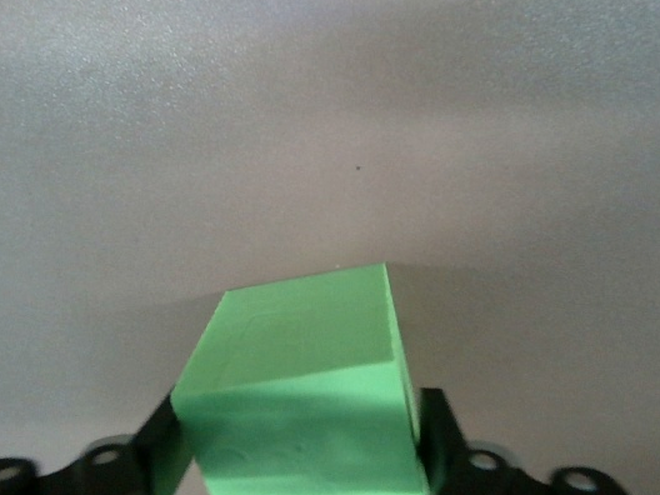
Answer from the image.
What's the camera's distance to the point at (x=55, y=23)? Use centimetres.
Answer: 15.0
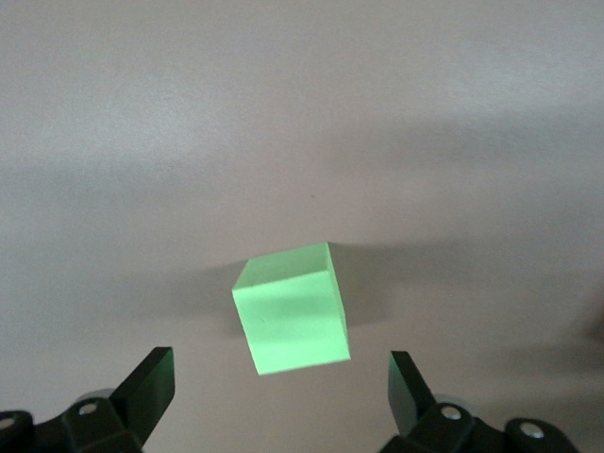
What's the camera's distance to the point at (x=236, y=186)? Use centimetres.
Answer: 26.5
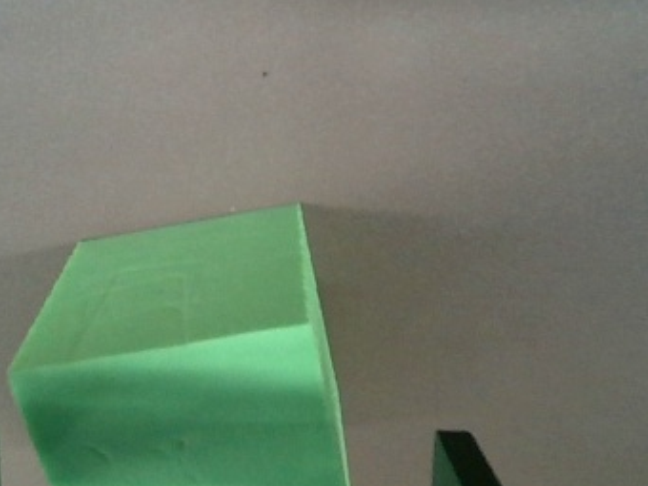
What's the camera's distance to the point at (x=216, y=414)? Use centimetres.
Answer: 14.7
